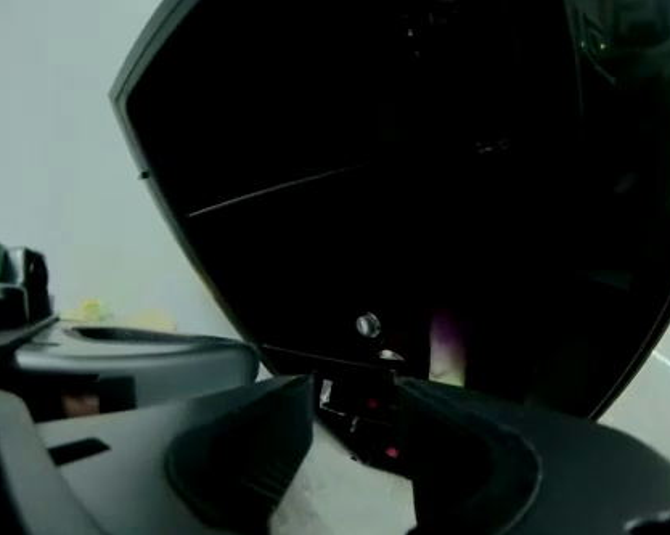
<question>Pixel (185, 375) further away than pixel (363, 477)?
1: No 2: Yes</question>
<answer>1: No</answer>
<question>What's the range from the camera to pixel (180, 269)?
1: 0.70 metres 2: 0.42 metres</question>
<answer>1: 0.70 metres</answer>
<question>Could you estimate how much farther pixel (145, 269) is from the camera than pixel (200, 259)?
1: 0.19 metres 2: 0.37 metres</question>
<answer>2: 0.37 metres</answer>
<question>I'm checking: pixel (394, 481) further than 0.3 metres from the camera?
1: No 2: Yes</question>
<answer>2: Yes</answer>
